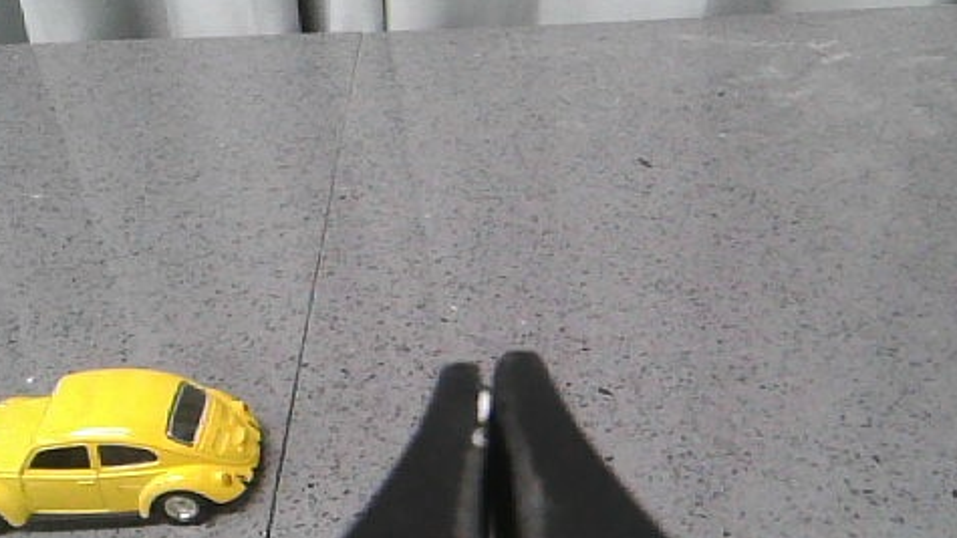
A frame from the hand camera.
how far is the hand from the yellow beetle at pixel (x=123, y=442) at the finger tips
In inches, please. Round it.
10 inches
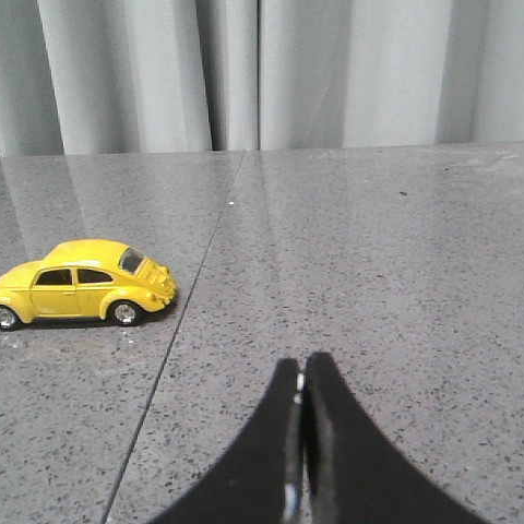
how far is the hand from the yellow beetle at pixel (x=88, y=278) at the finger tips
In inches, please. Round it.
9 inches
